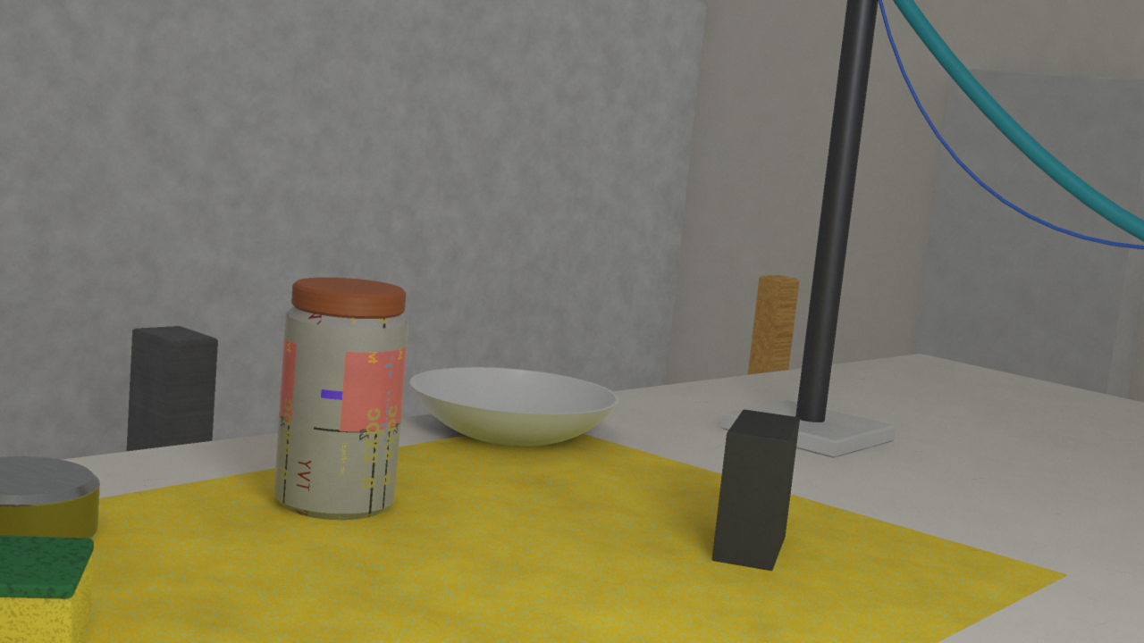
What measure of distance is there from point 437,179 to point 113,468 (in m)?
2.880

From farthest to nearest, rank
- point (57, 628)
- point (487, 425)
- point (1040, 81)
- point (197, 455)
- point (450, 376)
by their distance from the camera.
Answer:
point (1040, 81) → point (450, 376) → point (487, 425) → point (197, 455) → point (57, 628)

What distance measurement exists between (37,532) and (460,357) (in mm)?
3192

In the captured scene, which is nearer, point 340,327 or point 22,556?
point 22,556

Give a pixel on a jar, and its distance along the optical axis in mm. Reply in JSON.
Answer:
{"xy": [340, 397], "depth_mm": 861}

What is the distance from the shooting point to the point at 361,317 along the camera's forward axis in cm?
85.9

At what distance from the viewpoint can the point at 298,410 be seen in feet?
2.848

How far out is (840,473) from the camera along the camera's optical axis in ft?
3.680

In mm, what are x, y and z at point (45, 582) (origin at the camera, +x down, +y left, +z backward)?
(114, 229, -622)

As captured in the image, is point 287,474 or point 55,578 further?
point 287,474

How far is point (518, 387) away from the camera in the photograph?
3.963 feet

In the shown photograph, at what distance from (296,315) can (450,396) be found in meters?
0.321

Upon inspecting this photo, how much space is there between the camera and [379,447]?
87.9 centimetres

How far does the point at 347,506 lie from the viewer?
873 mm

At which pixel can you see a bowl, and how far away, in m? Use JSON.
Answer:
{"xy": [513, 398], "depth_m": 1.201}

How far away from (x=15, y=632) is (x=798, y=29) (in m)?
3.729

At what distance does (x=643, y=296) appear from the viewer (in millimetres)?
4401

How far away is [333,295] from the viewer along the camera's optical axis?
854mm

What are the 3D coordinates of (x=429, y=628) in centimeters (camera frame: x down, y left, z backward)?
(15.4, 7.2, -72.0)
